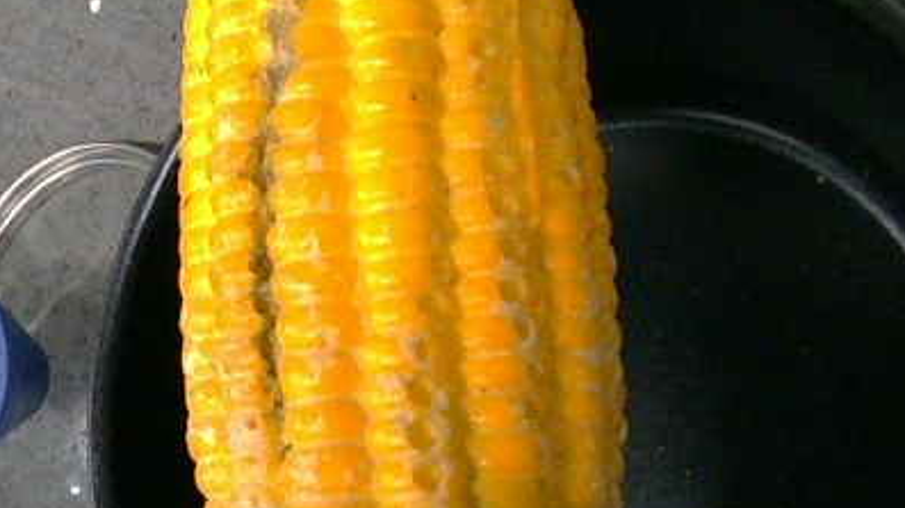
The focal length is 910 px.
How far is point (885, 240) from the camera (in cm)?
18.6
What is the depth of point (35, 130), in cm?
36.9
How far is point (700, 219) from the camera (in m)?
0.208
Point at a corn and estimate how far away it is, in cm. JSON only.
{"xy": [388, 263], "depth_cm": 7.9}
